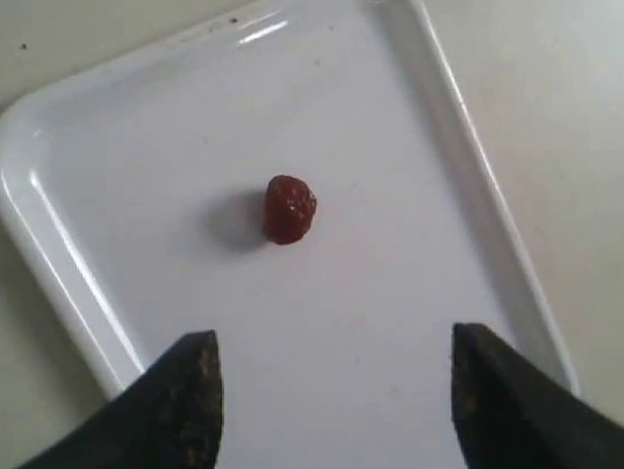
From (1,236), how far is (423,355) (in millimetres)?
189

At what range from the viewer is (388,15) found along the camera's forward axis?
10.19 inches

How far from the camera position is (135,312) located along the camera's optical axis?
0.23m

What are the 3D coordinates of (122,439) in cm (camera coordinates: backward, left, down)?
(-8.0, 2.6, 2.8)

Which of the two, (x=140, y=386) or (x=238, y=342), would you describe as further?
(x=238, y=342)

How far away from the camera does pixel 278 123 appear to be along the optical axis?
245mm

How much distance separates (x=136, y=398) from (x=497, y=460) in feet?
0.19

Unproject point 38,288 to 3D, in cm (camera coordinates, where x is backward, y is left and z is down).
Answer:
(-21.9, 10.2, 2.0)

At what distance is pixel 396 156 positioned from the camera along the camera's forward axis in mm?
266

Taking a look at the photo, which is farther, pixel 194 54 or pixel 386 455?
pixel 386 455

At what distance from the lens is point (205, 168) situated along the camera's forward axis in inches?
9.27

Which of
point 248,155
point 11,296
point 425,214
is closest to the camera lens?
point 11,296

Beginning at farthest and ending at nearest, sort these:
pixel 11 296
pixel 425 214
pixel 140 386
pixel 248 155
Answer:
pixel 425 214, pixel 248 155, pixel 11 296, pixel 140 386

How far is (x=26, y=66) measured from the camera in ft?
0.70

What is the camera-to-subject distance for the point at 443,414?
0.935 ft

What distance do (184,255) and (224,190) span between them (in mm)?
31

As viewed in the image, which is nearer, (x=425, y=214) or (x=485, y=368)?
(x=485, y=368)

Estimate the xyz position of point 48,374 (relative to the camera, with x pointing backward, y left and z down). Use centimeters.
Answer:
(-22.2, 9.9, 5.2)

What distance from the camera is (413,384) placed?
278 millimetres

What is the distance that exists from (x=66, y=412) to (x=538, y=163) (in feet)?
0.81

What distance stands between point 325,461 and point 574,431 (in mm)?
206

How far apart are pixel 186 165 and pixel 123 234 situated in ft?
0.12

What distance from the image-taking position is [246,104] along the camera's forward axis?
24.0 cm
